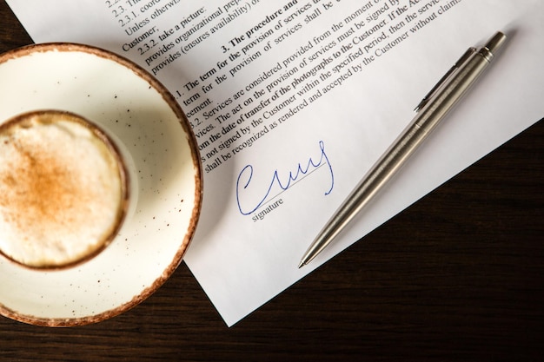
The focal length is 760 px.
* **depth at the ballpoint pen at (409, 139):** 0.334 m.
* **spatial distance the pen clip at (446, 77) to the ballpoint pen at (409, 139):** 0.032 m.
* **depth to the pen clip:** 0.336 m.
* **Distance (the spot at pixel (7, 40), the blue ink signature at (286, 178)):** 0.135 m.
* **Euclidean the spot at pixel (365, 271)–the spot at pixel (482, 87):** 0.098 m.
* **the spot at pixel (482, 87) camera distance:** 0.341 m.
